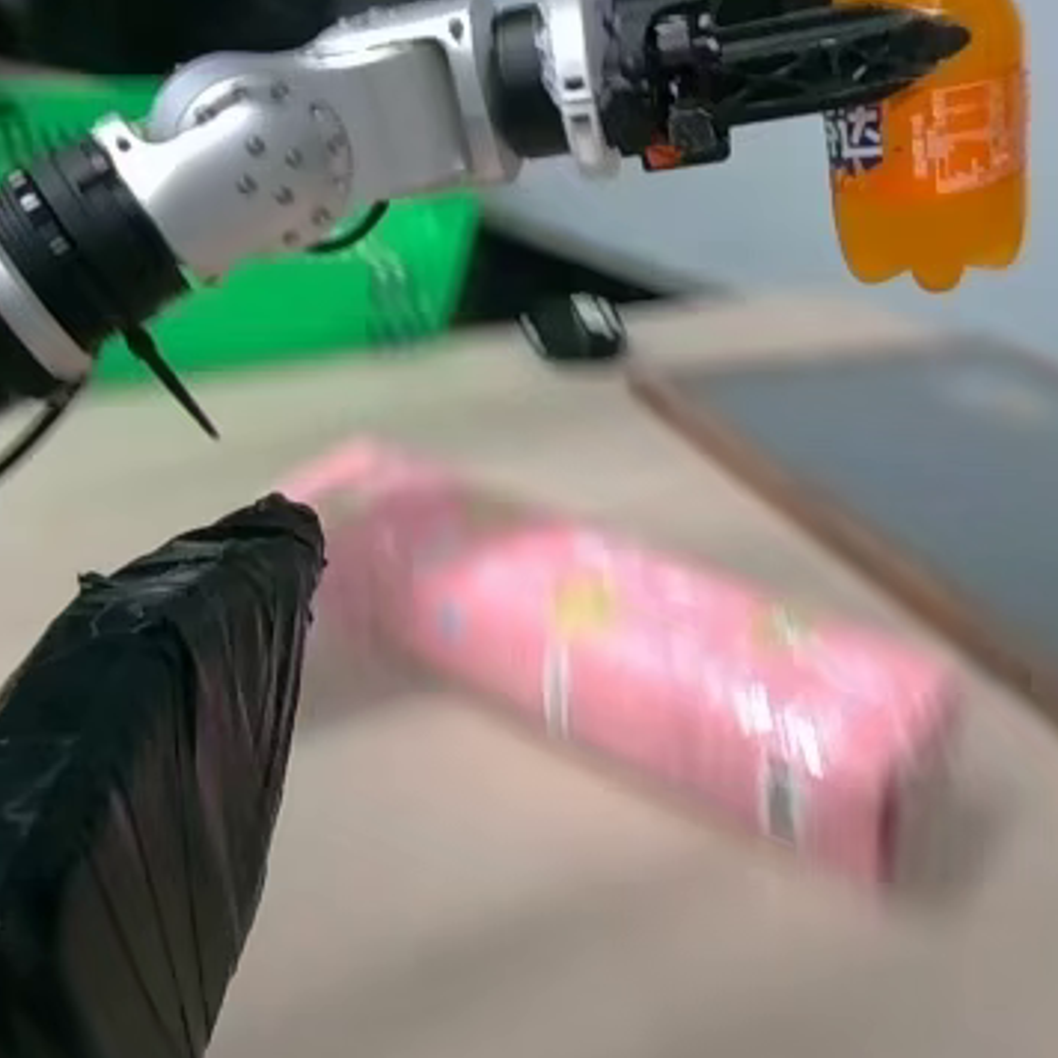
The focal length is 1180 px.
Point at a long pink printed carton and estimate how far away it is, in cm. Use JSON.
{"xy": [786, 720], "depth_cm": 34.0}
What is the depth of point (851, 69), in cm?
32.7
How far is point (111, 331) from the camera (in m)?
0.337
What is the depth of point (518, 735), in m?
0.377
